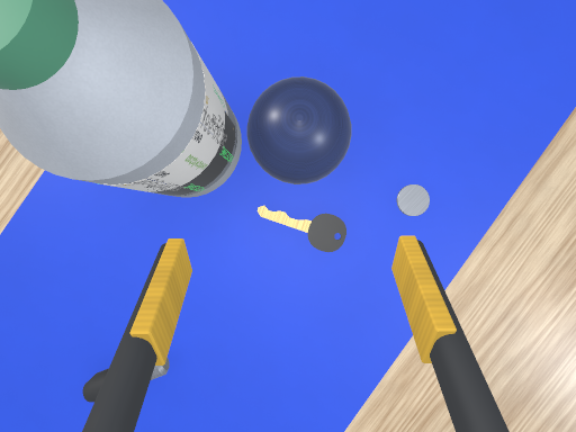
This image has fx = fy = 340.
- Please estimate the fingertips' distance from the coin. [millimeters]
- around 108 mm
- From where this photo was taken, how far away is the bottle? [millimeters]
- around 89 mm
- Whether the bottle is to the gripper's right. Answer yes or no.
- no
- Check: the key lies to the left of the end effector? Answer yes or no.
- no
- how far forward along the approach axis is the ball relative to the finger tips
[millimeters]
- around 55 mm
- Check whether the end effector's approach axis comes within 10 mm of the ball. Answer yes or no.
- no
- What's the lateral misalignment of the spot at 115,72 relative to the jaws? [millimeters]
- left: 45 mm
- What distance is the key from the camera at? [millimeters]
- around 196 mm
